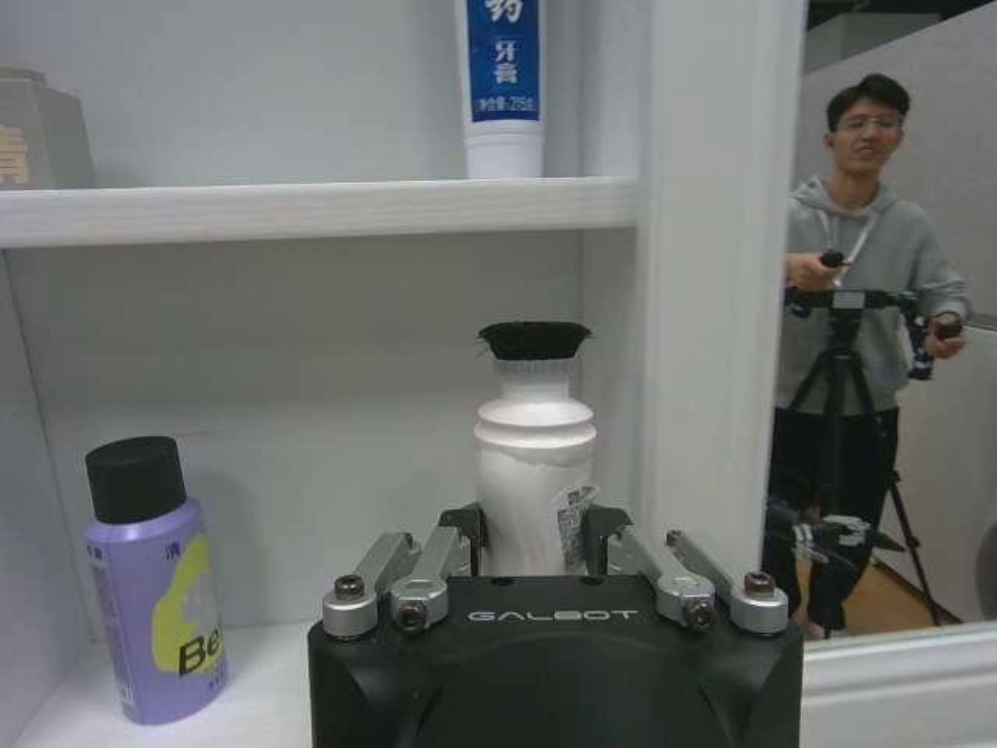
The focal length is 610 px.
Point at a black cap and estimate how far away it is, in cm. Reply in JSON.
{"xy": [136, 480], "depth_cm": 22.8}
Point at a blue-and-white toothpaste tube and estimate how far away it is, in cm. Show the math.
Pixel: (502, 86)
Edges: (465, 90), (541, 88)
Apparent size = sqrt((541 - 465)^2 + (90 - 88)^2) = 76 px
Real size ≈ 2.9 cm
Distance = focal length * real size / apparent size = 610 * 2.9 / 76 = 23.3 cm
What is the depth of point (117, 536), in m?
0.226
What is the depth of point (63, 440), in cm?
28.3
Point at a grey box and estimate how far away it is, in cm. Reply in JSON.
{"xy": [35, 131], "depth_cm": 19.5}
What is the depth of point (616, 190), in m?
0.201
